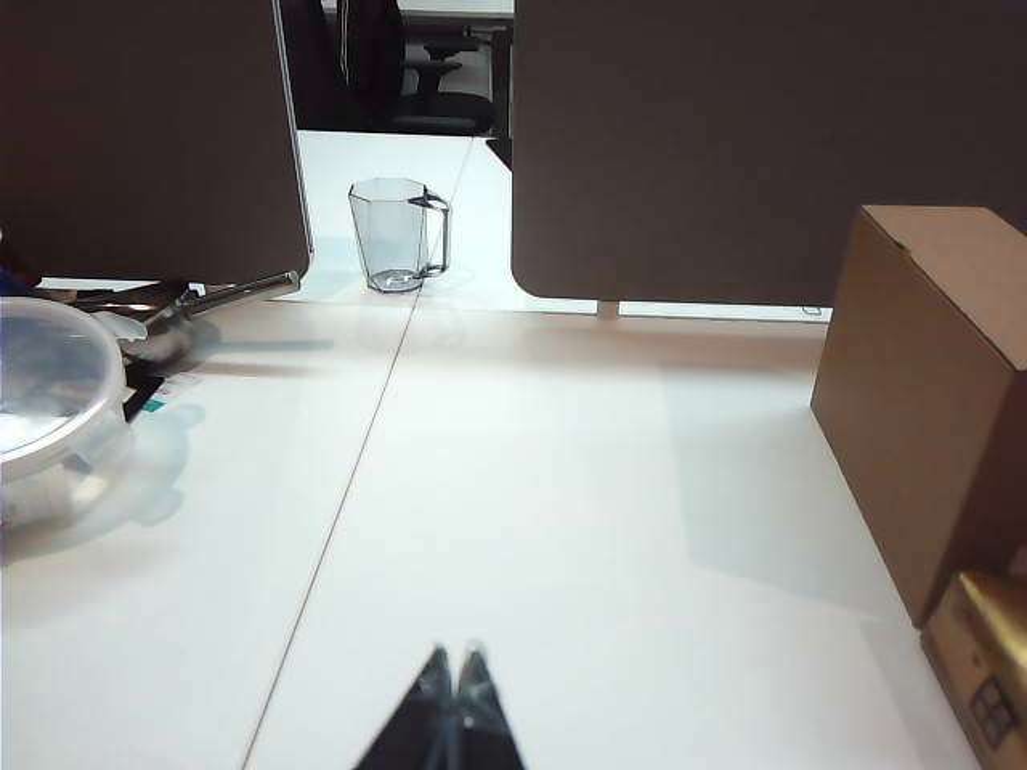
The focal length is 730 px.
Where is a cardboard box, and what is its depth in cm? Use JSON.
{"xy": [918, 405], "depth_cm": 42.7}
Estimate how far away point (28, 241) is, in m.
0.684
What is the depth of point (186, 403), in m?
0.602
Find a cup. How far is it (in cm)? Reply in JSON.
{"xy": [390, 209], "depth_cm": 73.5}
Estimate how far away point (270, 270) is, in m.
0.705
